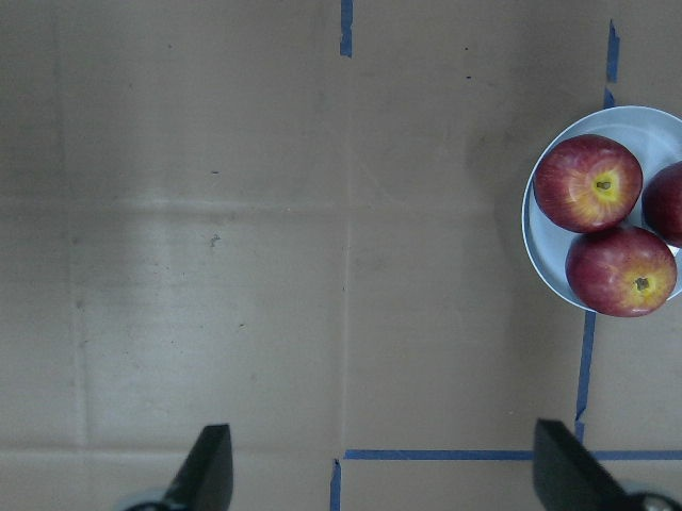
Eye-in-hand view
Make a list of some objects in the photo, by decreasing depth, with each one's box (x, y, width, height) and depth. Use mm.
white bowl: [522, 106, 160, 205]; 442 mm
red apple: [566, 226, 111, 91]; 399 mm
red apple: [533, 134, 110, 99]; 385 mm

